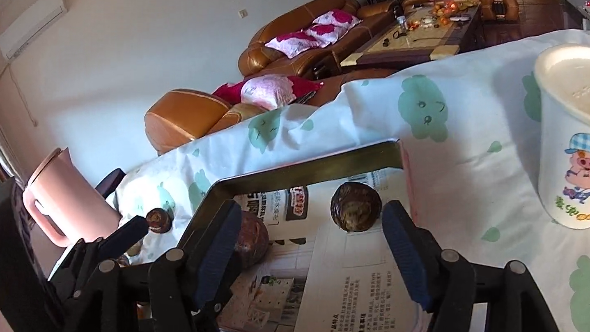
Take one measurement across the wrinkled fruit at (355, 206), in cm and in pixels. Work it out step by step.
Physical size: about 4.0 cm
Edges: (349, 232), (361, 183)
Size in the image = sqrt((361 - 349)^2 + (232 - 183)^2) = 50 px
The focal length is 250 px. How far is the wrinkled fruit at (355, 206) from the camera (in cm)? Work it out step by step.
Distance from the camera = focal length * physical size / size in the image = 250 * 4.0 / 50 = 20.0 cm
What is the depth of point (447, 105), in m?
0.20
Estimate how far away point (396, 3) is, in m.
3.00
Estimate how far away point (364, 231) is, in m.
0.19
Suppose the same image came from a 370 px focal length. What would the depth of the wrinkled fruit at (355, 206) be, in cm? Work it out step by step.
Distance from the camera = focal length * physical size / size in the image = 370 * 4.0 / 50 = 29.6 cm
